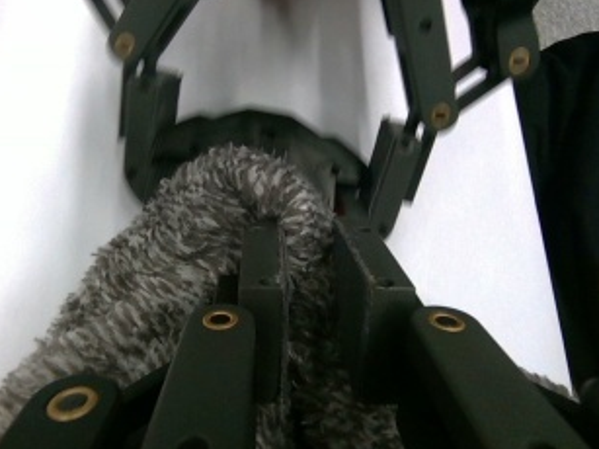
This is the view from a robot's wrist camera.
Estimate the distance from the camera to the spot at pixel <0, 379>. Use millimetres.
131
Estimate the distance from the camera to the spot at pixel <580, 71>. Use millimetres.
313
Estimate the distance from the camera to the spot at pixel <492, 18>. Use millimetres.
118
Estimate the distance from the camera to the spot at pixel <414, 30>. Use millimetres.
115
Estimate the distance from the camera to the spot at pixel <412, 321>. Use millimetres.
70
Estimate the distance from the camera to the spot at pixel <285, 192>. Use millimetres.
93
